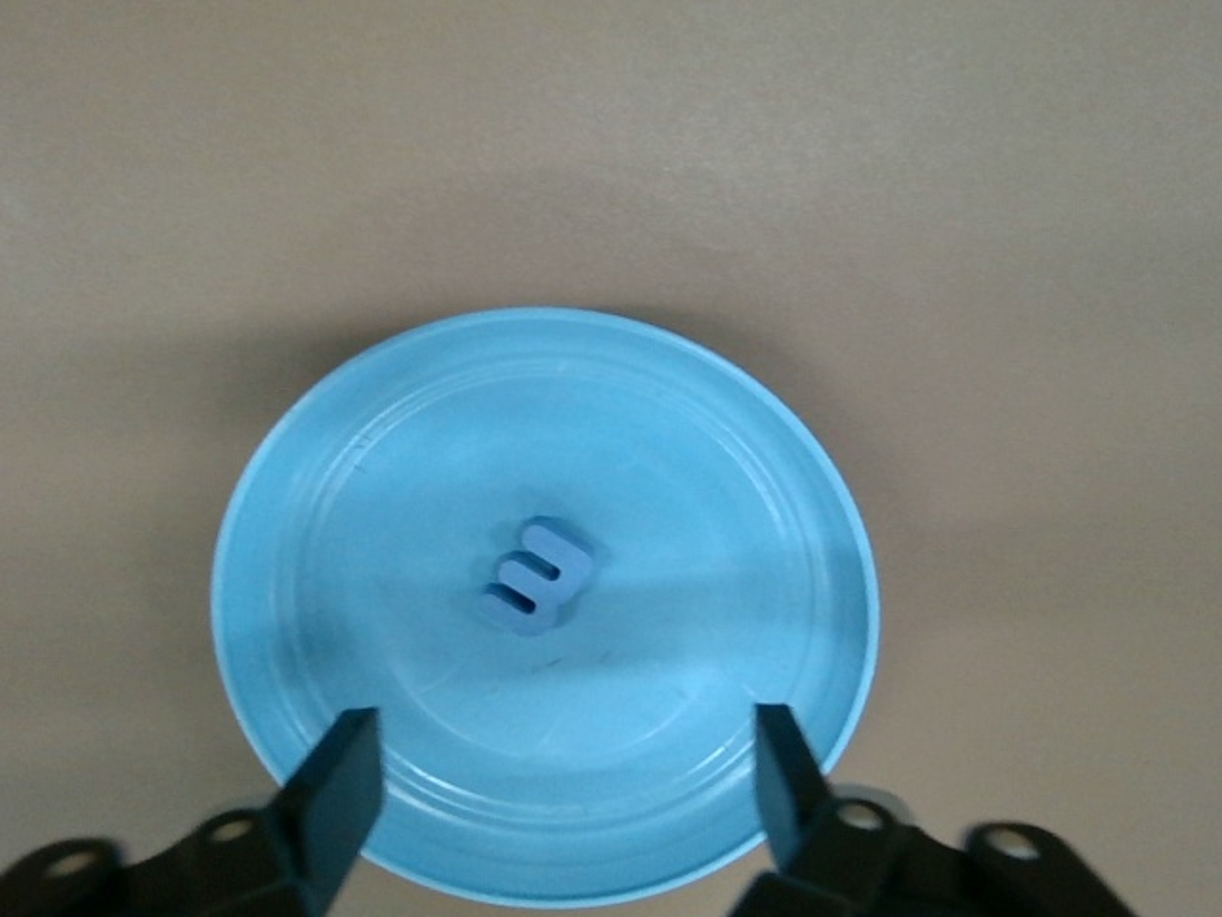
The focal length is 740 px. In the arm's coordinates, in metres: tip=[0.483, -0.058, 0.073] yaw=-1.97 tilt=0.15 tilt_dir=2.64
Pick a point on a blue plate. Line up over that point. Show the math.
Blue plate: pixel (569, 755)
Spot straight below the gripper: (582, 589)
Error right in the image ≈ -0.006 m
Error up in the image ≈ -0.062 m
Image right, in the arm's axes = (cos(yaw), sin(yaw)) = (cos(-1.97), sin(-1.97)) = (-0.389, -0.921)
Image up, in the arm's axes = (-sin(yaw), cos(yaw)) = (0.921, -0.389)
Move = error right * image right + error up * image up = -0.006 * (-0.389, -0.921) + (-0.062) * (0.921, -0.389) = (-0.055, 0.030) m
New position = tip + move = (0.483, -0.058) + (-0.055, 0.030) = (0.428, -0.028) m
Distance to move = sqrt((-0.055)^2 + 0.030^2) = 0.063 m
Lined up before moving (within 0.02 m)? 0.063 >= 0.02, so no
